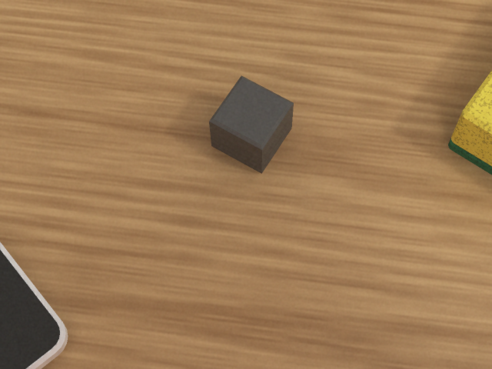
(1) how far apart the point at (316, 166) and the block at (251, 124)
Solution: 4.1 centimeters
(2) the camera and the point at (327, 181) more than 17 centimeters apart? Reply YES or NO.
Solution: YES
(3) Find the distance between the point at (132, 176) and the camera.
Solution: 41.9 centimeters
(4) what is distance of the block at (251, 124) to the camera
Solution: 39.8 centimeters
(5) camera to the point at (43, 331) distance pls
Solution: 38.1 centimeters
(6) depth of the point at (91, 138)
Solution: 42.7 centimeters
(7) Distance of the point at (40, 300) from the lens?
Solution: 38.6 centimeters
